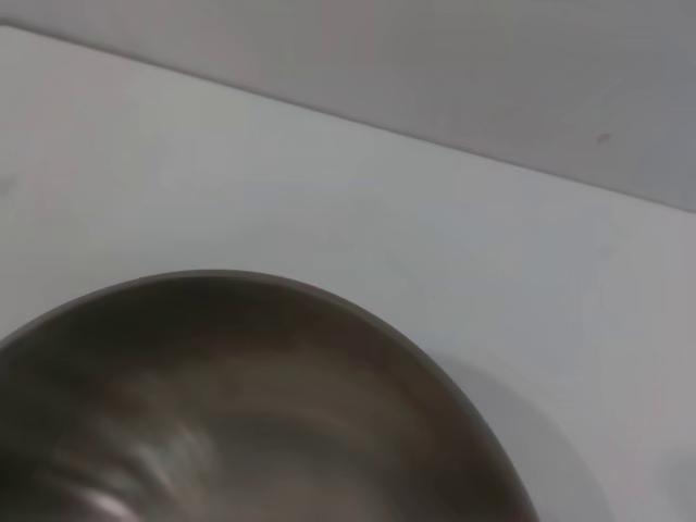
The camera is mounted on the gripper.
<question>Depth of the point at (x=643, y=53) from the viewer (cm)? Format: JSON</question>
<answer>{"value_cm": 32.0}</answer>
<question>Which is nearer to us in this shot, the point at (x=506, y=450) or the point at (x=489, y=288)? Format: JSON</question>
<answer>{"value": "point at (x=506, y=450)"}</answer>
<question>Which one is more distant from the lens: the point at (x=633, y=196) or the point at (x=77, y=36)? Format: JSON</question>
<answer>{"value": "point at (x=77, y=36)"}</answer>
